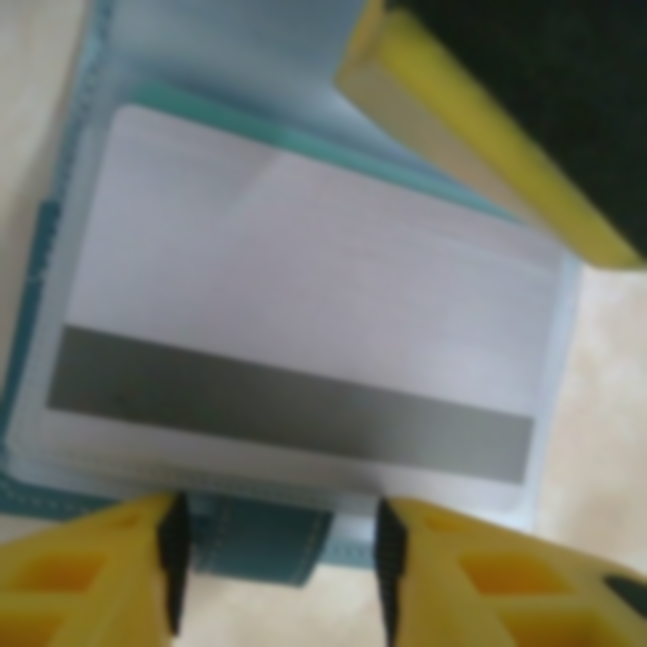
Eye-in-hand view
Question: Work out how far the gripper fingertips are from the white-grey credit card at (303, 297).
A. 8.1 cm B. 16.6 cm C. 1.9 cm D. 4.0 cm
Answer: D. 4.0 cm

